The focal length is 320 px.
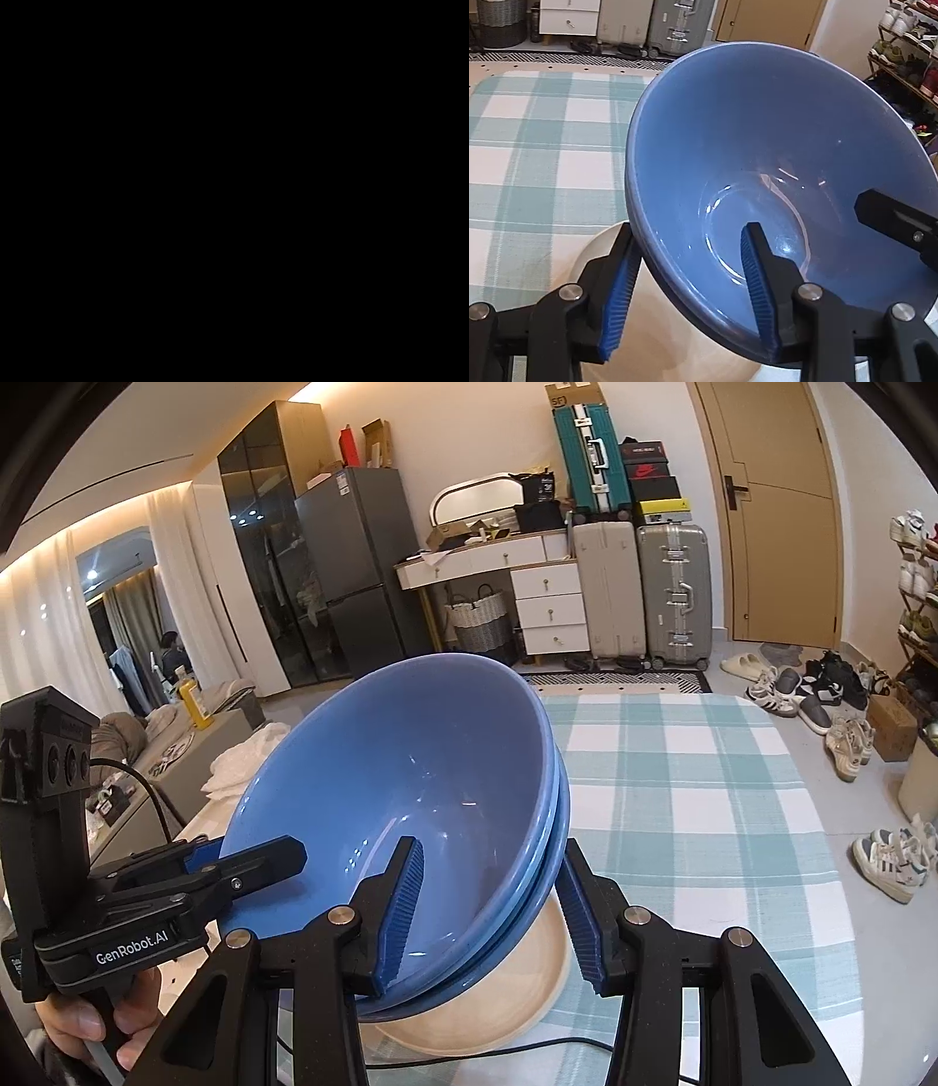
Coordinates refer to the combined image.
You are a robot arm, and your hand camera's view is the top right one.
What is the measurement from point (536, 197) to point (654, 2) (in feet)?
6.602

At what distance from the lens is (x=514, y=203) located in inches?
17.15

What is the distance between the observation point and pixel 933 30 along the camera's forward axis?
158.7 centimetres

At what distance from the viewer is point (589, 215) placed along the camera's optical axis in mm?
467

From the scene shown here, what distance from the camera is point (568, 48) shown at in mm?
2071

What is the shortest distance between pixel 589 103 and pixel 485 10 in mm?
1947

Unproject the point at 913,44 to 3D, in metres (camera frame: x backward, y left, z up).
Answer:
(-1.670, -1.463, 0.940)

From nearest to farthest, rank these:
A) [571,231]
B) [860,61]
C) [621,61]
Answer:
[571,231] → [621,61] → [860,61]

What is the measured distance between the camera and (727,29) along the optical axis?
2.855 meters

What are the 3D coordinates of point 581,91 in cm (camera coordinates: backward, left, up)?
(-69.6, 29.2, 23.2)

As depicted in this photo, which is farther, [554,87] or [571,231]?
[554,87]

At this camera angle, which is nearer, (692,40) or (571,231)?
(571,231)

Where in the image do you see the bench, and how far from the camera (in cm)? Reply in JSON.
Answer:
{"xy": [524, 145], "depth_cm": 52.5}

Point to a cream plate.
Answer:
[680, 347]

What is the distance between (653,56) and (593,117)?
184.7cm

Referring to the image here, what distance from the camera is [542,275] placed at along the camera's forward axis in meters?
0.375

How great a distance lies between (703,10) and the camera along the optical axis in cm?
206.8

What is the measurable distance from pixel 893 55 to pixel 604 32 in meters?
2.179

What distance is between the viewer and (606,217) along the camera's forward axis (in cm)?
47.4

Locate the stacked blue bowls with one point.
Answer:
(783, 176)
